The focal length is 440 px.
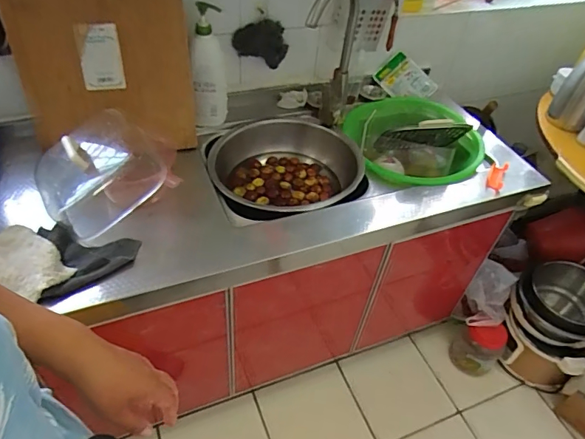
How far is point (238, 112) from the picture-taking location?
1.237 meters

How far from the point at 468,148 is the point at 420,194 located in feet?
0.830

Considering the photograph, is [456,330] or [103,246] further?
[456,330]

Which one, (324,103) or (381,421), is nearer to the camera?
(324,103)

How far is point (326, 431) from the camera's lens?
4.624 feet

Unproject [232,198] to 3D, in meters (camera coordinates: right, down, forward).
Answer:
(-0.137, -0.048, 1.010)

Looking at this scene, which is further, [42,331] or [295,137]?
[295,137]

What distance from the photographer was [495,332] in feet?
4.798

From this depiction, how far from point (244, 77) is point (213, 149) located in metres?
0.218

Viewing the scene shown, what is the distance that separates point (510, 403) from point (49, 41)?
1.717m

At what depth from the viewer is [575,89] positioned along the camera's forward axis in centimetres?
123.2

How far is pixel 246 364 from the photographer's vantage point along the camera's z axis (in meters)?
1.253

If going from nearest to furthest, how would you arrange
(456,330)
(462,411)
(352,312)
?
(352,312), (462,411), (456,330)

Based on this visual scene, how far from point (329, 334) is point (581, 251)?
96.6cm

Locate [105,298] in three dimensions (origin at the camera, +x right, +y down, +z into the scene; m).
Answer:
(-0.326, 0.137, 0.772)

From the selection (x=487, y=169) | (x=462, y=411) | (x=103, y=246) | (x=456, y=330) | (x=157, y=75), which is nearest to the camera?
(x=103, y=246)

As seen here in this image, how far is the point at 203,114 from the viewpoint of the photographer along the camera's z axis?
1141 millimetres

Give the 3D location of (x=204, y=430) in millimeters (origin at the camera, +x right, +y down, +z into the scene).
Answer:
(-274, 654, 1377)

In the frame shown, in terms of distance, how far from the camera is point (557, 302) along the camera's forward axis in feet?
5.147

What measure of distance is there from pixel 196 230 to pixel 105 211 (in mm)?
208

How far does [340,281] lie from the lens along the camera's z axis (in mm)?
1178

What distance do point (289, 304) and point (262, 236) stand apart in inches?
10.07

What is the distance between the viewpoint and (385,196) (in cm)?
106.0
